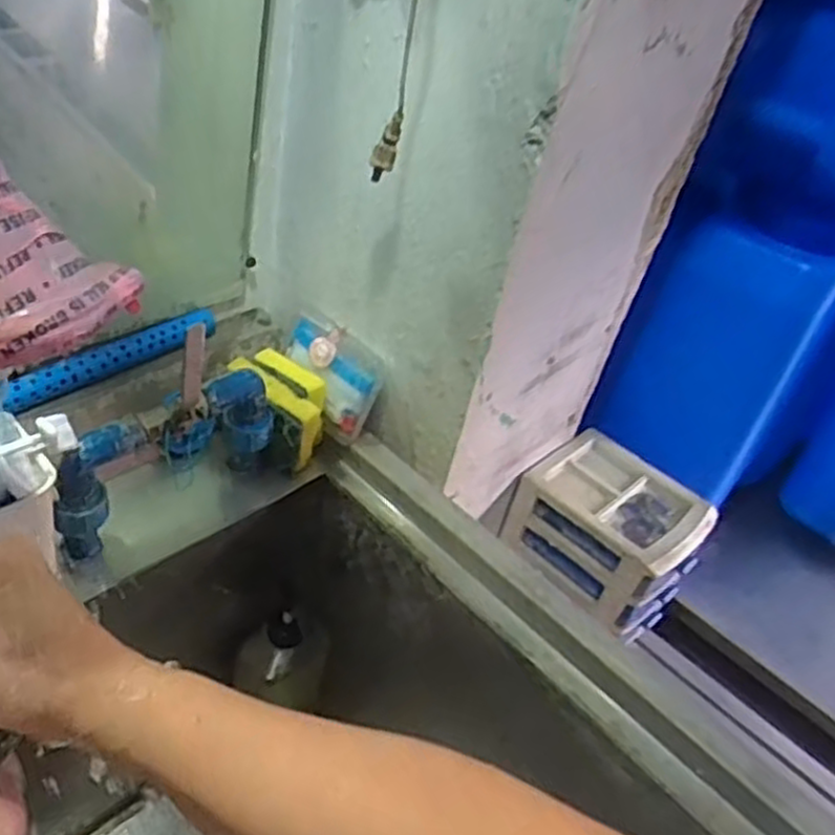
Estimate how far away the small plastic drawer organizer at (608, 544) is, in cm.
86.7
